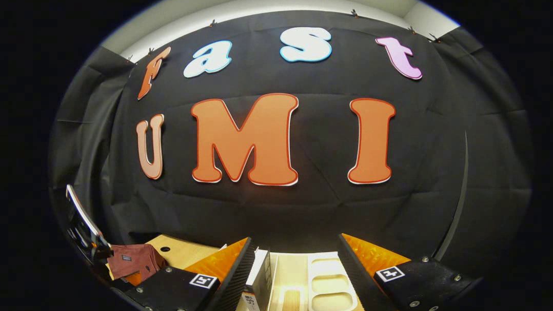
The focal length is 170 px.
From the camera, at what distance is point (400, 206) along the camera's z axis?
1.585 feet

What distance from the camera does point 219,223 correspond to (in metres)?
0.56

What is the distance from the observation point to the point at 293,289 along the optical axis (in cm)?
33.8

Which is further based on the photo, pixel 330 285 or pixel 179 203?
pixel 179 203

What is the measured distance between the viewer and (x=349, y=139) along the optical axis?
46.4 centimetres

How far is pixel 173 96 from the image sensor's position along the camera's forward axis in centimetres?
52.6

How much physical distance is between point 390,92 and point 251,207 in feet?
2.18

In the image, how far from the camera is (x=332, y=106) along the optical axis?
0.46m

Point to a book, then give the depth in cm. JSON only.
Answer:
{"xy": [260, 285], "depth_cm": 24.4}

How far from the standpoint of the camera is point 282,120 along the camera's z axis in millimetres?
471

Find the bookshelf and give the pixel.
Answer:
[326, 290]

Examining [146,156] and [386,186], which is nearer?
[386,186]

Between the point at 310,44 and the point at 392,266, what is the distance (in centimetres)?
69.0

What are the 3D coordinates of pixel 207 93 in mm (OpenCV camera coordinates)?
(-242, -248, 507)

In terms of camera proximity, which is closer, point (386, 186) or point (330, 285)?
point (330, 285)

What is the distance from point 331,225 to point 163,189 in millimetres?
696

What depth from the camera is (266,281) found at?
29.2cm

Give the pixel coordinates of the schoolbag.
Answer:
(131, 261)

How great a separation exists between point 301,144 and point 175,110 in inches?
19.06

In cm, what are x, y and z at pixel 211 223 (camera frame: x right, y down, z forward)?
(-25.8, 29.2, 56.0)
